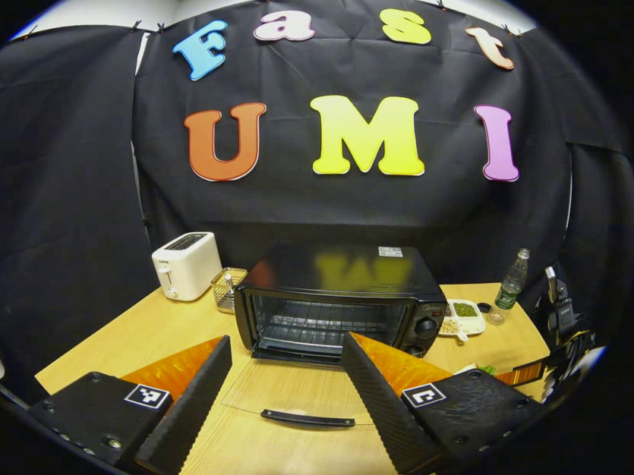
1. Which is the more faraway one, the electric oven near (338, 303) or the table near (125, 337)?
the table
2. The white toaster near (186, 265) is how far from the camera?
51.7 centimeters
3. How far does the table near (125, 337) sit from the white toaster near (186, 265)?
26.2 centimeters
